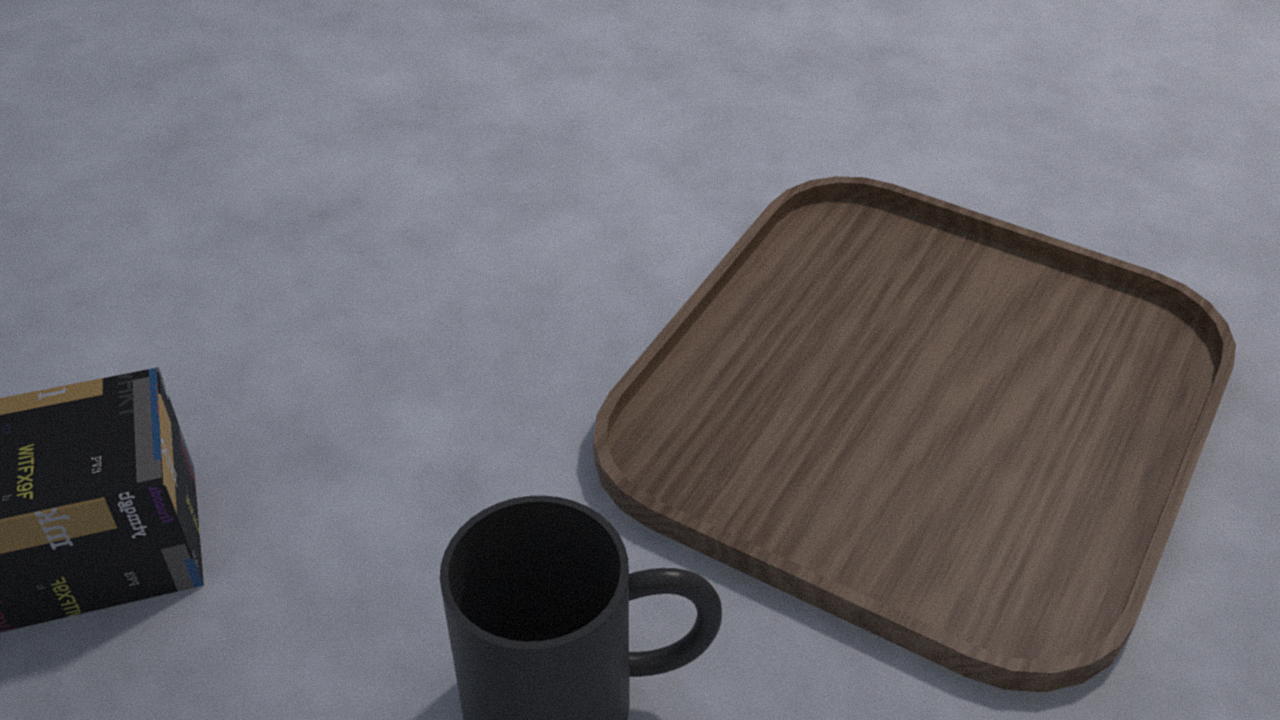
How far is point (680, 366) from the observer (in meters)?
0.68

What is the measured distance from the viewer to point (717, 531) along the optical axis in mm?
585

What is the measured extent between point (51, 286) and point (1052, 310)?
54.7cm

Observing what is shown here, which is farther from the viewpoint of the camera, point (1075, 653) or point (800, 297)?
point (800, 297)

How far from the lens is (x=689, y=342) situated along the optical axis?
2.262 feet

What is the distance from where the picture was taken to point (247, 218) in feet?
2.52

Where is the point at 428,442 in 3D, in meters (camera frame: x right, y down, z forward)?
(-0.103, 0.040, 0.642)

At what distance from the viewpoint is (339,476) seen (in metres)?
0.63

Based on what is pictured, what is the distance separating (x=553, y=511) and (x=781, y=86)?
0.46m

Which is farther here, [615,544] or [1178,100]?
[1178,100]

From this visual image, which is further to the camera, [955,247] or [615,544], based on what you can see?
[955,247]

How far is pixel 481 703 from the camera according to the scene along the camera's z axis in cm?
48.8

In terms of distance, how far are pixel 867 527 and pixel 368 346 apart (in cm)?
27.6

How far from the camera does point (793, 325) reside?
27.52 inches

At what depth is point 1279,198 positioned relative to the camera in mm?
785

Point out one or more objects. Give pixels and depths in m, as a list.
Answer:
- mug [549, 595]: 0.539 m

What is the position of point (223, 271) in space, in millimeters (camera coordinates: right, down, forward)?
(-233, -49, 733)

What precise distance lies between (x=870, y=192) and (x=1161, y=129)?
0.21m
